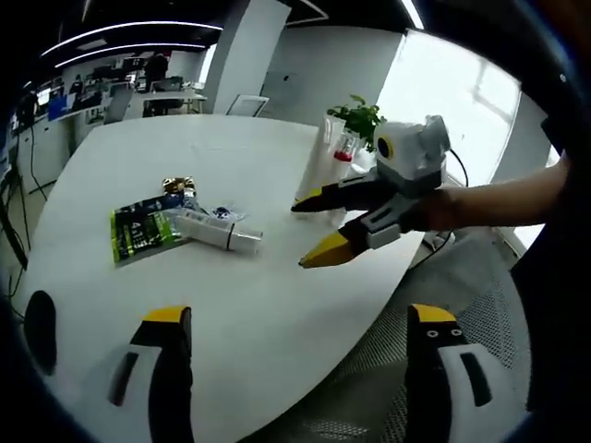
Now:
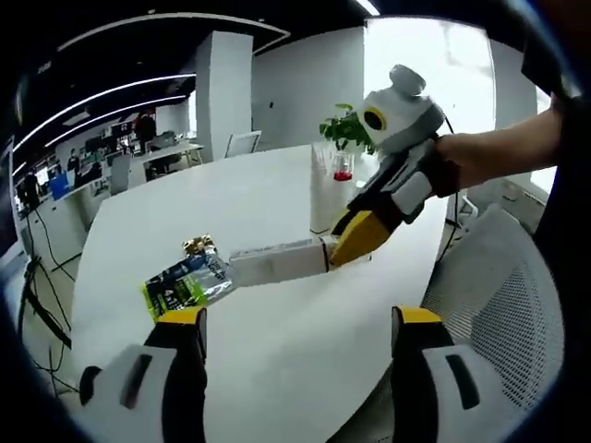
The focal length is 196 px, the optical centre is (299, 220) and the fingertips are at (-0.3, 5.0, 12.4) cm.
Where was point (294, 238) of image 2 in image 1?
[276, 203]
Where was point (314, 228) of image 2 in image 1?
[299, 197]
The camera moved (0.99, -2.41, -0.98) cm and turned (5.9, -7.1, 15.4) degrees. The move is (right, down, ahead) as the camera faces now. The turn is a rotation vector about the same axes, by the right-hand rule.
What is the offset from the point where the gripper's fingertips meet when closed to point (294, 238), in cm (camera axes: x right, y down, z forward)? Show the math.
Match in image 1: (276, 203)
Lens distortion: small
Corrected for the turn = (276, 203) rotated by (-5.9, 7.1, -15.4) degrees = (299, 226)
Parallax in y = 226 − 238 = -12 px
Pixels from centre = 226 − 220 = 6 px
Depth = (focal length × move down − pixels from centre × move ahead) / parallax = (196 × (-2.41) − 6 × (-0.98)) / (-12) = (-472.36 − (-5.88)) / (-12) = -466.48 / (-12) = 38.9 cm
Right of the camera = (x − centre x) × depth / focal length = (294 − 299) × 38.9 / 196 = -1.0 cm
Down from the camera = (y − centre y) × depth / focal length = (238 − 220) × 38.9 / 196 = 3.6 cm
Offset = (right, down, depth) − fingertips = (-1.0, 3.6, 38.9) − (-0.3, 5.0, 12.4) = (-0.7, -1.4, 26.5) cm
If I closed now, would that point be between the fingertips? no
